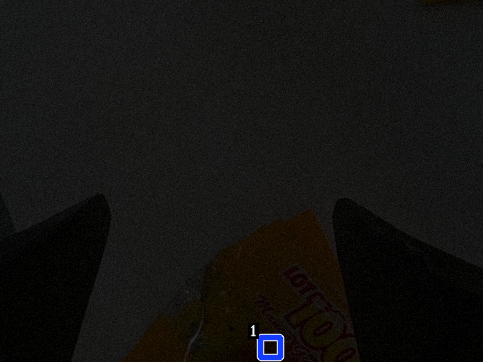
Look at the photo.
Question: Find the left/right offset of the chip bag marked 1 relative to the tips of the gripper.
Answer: 25 mm right.

